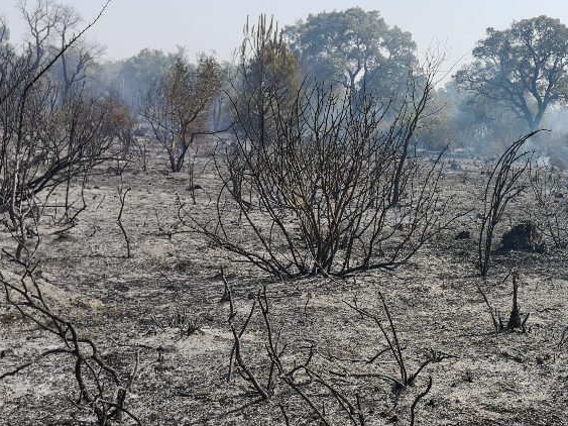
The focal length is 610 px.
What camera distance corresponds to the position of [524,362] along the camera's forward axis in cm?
422

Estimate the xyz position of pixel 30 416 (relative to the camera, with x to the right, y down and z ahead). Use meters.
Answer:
(-1.35, 1.09, 3.25)

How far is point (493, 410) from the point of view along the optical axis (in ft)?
11.4

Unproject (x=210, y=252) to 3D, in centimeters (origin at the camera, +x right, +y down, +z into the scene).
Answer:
(-96, 52, 795)

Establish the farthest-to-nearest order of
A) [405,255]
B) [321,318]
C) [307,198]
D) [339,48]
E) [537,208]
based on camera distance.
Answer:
[339,48]
[537,208]
[405,255]
[307,198]
[321,318]

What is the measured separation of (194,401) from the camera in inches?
138

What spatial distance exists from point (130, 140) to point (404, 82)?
31.1 meters

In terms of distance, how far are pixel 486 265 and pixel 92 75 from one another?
71.7m

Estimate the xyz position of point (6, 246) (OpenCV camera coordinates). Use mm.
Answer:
(-3321, 404, 7282)

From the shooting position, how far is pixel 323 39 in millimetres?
50492

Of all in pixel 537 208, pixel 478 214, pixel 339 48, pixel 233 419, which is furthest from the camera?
pixel 339 48

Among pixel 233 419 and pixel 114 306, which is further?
pixel 114 306

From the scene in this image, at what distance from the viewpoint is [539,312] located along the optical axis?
5.66m

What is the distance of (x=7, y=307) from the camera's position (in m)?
4.76

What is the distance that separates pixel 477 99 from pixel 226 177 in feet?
118

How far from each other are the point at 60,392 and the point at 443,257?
19.3 feet

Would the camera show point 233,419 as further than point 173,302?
No

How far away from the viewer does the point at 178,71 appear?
1835 centimetres

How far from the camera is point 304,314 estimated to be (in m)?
5.38

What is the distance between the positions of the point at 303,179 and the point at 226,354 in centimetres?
254

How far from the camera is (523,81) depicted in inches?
1668

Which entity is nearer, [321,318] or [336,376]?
[336,376]

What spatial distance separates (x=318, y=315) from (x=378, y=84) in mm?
44055
